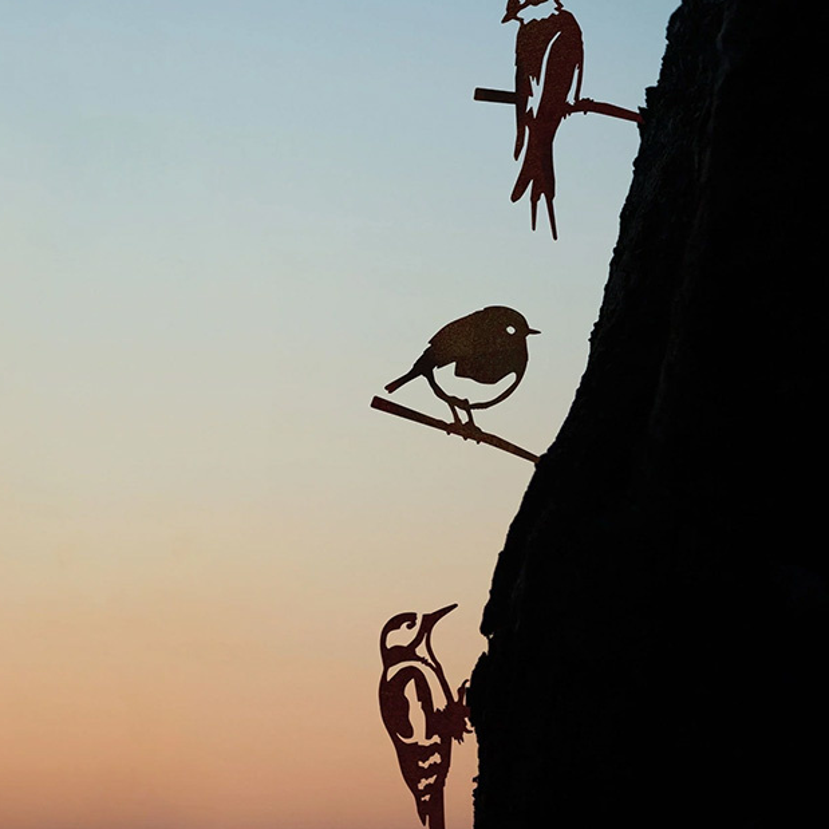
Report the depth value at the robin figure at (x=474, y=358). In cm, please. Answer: 167.2 cm
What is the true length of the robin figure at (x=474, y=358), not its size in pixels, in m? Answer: 0.124 m
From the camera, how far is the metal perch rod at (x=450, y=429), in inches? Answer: 64.3 in
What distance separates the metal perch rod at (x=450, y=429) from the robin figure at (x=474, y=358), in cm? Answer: 7.3 cm
